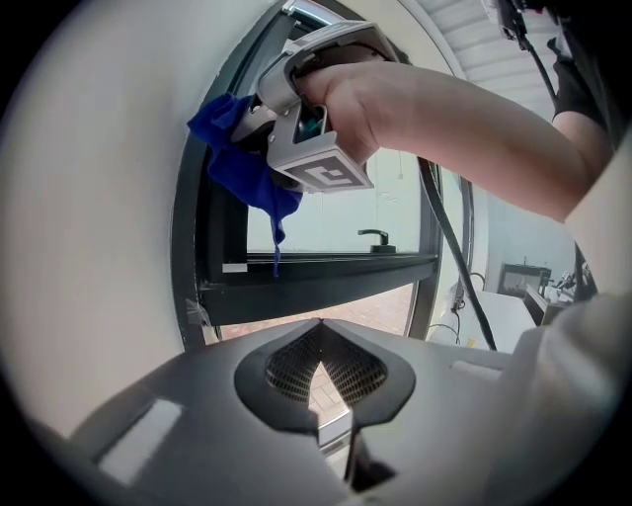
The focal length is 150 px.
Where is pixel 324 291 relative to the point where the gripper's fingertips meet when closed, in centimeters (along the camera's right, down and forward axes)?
(0.3, 2.6, 17.1)

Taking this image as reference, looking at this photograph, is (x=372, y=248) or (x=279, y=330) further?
(x=372, y=248)

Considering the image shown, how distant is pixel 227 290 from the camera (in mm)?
193

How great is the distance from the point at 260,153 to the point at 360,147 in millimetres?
113

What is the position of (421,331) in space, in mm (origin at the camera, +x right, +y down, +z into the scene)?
(590, 472, 699)

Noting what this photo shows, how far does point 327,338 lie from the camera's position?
9.5 cm

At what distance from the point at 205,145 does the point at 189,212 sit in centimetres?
9.2

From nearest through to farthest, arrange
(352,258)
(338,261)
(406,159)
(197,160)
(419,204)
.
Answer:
1. (197,160)
2. (338,261)
3. (352,258)
4. (406,159)
5. (419,204)

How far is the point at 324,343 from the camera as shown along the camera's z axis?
0.098 m

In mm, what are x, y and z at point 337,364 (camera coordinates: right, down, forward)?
(12, 77, 86)

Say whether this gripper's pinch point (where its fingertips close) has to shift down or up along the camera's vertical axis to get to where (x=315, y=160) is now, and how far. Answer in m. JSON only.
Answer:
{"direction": "up", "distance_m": 0.102}

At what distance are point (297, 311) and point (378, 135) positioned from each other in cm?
26.4

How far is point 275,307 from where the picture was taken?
23.0cm

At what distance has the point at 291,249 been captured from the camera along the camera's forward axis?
33.0 centimetres

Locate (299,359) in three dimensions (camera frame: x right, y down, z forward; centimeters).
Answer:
(-1.2, 6.8, 8.1)

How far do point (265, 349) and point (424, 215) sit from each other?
33.66 inches

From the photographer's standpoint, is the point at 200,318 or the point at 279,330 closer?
the point at 279,330

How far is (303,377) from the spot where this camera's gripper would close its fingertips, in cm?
4.6

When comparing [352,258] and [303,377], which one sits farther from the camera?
[352,258]

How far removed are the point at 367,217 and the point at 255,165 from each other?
38.9 cm

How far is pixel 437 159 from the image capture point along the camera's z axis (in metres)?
0.061

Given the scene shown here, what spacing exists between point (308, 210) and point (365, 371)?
32.4 cm

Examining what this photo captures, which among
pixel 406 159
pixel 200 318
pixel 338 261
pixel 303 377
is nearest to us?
pixel 303 377

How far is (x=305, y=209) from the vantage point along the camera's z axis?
339 millimetres

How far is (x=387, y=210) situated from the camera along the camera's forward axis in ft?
1.692

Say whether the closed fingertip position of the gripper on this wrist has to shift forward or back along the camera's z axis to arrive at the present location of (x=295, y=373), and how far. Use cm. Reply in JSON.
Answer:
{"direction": "back", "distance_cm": 3.3}

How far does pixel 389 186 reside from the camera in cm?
51.5
